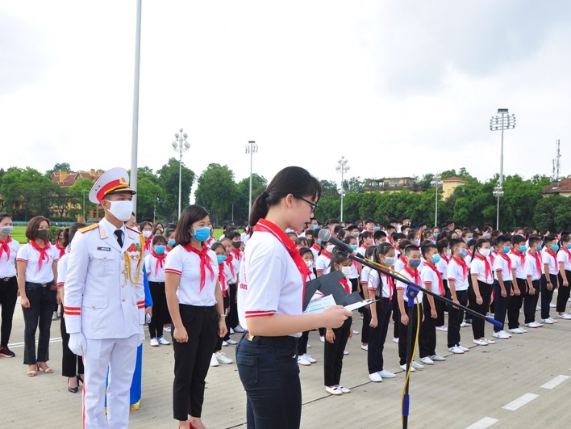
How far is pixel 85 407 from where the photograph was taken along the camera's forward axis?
141 inches

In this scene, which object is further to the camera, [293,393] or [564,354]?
[564,354]

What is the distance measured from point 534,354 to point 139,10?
1316 centimetres

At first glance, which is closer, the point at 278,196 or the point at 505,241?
the point at 278,196

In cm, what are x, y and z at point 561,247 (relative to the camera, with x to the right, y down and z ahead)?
(711, 85, 1247)

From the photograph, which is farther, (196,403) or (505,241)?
(505,241)

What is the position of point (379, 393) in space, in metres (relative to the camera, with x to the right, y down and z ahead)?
(1.13, 2.15, 5.83)

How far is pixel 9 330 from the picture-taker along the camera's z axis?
6956 mm

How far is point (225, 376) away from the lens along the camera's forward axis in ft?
21.0

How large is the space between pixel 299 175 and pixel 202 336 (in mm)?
2618

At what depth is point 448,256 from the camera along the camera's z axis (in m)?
11.9

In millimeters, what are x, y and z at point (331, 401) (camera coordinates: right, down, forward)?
(528, 2121, 5499)

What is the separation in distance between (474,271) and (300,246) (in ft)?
11.0

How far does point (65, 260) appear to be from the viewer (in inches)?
213

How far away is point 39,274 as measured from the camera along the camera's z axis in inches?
247

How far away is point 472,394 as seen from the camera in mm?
5812

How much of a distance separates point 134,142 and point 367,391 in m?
10.5

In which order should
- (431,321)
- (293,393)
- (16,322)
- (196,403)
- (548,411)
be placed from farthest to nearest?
1. (16,322)
2. (431,321)
3. (548,411)
4. (196,403)
5. (293,393)

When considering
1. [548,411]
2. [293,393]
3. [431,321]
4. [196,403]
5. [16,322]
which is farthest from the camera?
[16,322]

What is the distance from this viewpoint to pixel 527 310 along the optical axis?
10440 millimetres

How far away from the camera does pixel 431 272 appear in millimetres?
7578

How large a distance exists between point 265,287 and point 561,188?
7306cm

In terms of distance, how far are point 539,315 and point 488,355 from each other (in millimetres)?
4898
